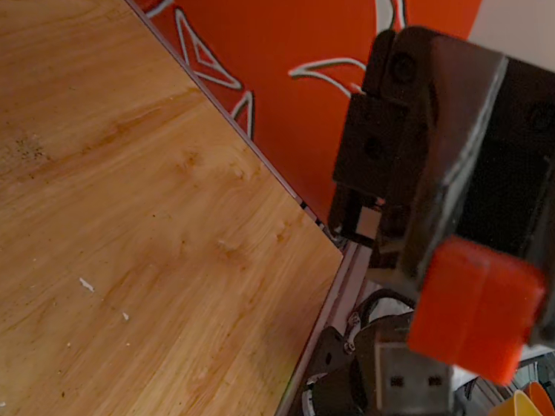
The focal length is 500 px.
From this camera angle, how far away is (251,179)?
62.7 centimetres

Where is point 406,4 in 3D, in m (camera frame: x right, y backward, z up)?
(0.157, -0.605, 0.227)

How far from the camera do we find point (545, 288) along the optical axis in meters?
0.074

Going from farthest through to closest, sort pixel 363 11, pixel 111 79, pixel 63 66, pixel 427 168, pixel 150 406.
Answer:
pixel 363 11, pixel 111 79, pixel 63 66, pixel 150 406, pixel 427 168

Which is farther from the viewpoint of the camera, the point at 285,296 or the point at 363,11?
the point at 363,11

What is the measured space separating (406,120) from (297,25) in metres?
0.546

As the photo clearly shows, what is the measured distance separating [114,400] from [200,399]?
6.7 centimetres

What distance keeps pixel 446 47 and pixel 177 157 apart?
46.0 cm

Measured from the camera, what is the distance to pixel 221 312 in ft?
1.589

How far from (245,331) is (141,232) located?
12.1 cm

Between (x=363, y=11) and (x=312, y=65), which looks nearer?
(x=363, y=11)

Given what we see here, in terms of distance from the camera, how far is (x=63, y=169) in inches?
18.05

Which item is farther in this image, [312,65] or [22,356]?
[312,65]

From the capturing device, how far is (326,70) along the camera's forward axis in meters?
0.674

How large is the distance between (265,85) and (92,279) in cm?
37.7

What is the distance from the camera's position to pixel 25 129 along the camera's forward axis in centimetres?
45.7

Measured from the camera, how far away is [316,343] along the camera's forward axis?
0.553 m

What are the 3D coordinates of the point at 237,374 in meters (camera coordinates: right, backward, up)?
(-0.032, -0.456, -0.138)

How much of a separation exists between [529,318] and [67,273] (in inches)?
15.10

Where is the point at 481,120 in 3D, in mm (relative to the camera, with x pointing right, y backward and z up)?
(41, -97, 17)

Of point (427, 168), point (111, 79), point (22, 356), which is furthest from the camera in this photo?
point (111, 79)

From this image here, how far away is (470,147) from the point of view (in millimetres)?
92

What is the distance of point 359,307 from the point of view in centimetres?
64.2
